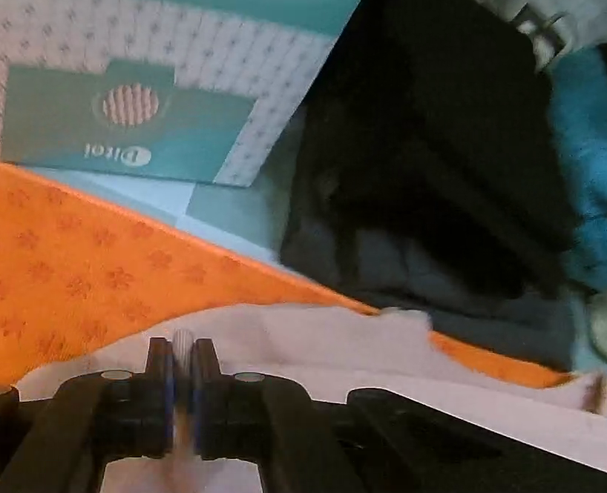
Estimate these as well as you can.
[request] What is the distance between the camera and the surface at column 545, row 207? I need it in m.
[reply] Approx. 0.279 m.
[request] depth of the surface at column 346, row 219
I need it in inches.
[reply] Approx. 11.2 in.
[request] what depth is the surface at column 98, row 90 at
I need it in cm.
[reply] Approx. 22.1 cm.
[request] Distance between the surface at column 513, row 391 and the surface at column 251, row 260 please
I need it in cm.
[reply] Approx. 17.4 cm.
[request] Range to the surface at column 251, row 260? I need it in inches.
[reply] Approx. 10.9 in.
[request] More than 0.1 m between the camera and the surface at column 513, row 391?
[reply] Yes.
